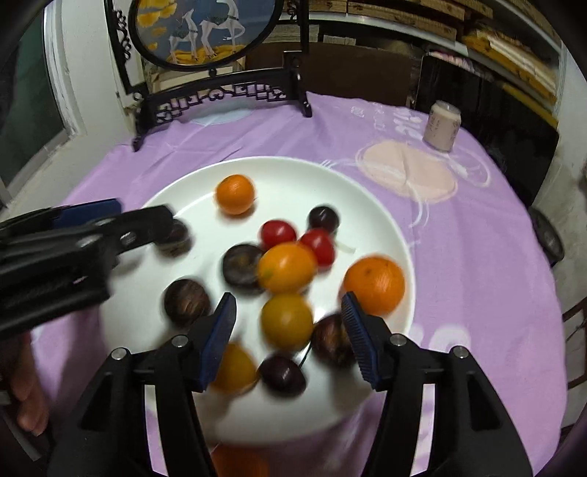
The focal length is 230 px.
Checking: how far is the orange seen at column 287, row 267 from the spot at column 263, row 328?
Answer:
Around 4.1 centimeters
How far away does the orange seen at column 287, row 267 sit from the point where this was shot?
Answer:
Around 14.1 centimeters
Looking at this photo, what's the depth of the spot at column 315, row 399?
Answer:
Around 11.5 centimeters
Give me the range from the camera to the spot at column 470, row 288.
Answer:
Around 16.7 centimeters
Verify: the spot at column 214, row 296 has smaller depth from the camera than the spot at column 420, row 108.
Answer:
Yes
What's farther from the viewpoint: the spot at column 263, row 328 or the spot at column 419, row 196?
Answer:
The spot at column 419, row 196
